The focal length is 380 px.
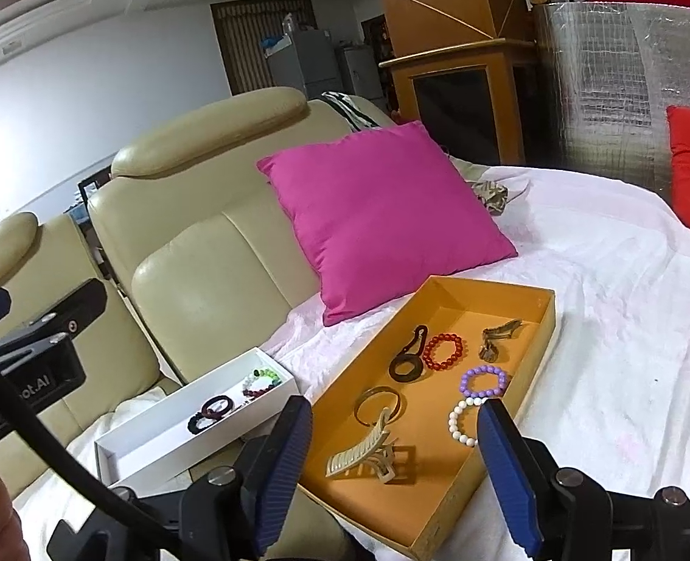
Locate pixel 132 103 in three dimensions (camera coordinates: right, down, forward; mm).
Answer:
(-2313, -1890, 3207)

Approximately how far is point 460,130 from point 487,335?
2.761 feet

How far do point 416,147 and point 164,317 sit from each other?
0.589 meters

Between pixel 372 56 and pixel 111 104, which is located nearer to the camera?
pixel 111 104

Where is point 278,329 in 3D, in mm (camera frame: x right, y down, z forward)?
(-121, 87, 664)

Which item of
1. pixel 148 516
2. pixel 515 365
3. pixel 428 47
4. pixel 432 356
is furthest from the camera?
pixel 428 47

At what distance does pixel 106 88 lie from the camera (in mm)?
2948

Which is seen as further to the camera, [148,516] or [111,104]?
[111,104]

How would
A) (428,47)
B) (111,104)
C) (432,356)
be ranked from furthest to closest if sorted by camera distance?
(111,104) → (428,47) → (432,356)

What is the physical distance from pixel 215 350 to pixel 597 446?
59.8 centimetres

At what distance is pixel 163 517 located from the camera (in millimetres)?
70

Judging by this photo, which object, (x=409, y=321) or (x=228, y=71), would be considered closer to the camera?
(x=409, y=321)

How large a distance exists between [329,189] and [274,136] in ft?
1.081

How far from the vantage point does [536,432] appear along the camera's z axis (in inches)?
13.00

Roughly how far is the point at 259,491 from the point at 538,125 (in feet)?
4.137

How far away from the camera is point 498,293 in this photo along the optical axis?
494 mm

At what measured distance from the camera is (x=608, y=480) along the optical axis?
0.823ft

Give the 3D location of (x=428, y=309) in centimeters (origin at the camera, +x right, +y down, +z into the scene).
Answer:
(12.5, 4.3, 55.6)

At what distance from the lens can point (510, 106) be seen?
90.5 centimetres

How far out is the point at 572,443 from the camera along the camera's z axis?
0.992ft

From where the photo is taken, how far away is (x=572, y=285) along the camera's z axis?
0.513m

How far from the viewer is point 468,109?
101.6 cm

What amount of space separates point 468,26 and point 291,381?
103.0cm
